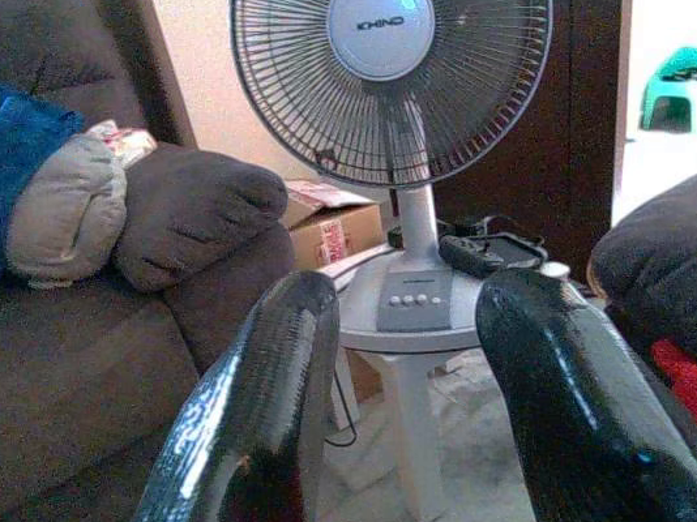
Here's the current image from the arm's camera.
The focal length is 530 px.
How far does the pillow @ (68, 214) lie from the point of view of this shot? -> 79.8cm
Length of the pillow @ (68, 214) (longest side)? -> 25.4cm
